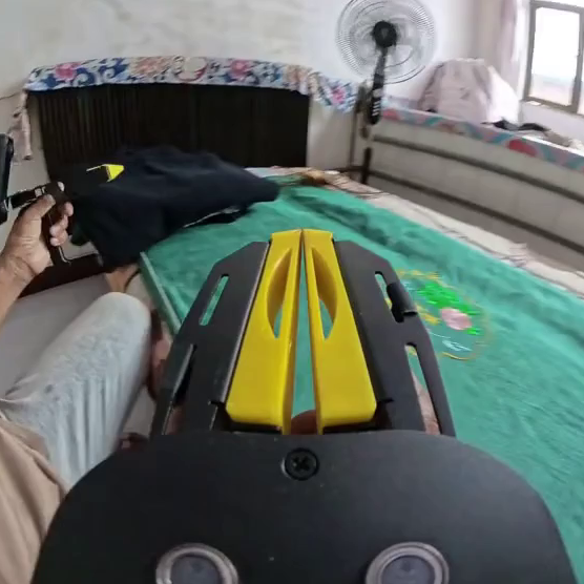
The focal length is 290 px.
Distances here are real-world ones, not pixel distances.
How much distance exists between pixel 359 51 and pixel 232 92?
0.624 meters

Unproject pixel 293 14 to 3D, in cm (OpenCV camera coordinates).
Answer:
(-1.6, -140.7, 108.0)

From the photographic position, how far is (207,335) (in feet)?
0.263

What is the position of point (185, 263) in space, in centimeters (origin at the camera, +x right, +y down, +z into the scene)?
(-22.8, -5.7, 60.7)

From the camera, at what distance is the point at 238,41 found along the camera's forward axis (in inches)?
41.25

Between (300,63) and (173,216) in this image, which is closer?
(173,216)

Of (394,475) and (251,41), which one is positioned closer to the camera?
(394,475)

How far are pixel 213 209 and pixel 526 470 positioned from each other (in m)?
0.822

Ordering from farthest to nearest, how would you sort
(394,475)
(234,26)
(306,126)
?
(306,126) → (234,26) → (394,475)

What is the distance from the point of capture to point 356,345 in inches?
2.99

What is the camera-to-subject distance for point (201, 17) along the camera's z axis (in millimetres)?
896

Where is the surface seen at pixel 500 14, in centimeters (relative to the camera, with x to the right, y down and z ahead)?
(193.9, -247.7, 146.8)

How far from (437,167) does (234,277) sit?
1678 mm

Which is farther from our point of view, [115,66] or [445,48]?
[445,48]

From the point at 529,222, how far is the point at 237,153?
1463 mm

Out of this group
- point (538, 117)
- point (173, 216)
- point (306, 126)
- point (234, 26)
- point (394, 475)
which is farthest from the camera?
point (538, 117)

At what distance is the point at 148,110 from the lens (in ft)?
3.121

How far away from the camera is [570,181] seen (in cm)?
88.2

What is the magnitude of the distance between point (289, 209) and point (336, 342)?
2.887ft

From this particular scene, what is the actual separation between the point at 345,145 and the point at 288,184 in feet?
2.824

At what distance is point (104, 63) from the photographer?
752 mm

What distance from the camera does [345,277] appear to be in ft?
0.308

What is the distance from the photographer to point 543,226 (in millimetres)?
1068
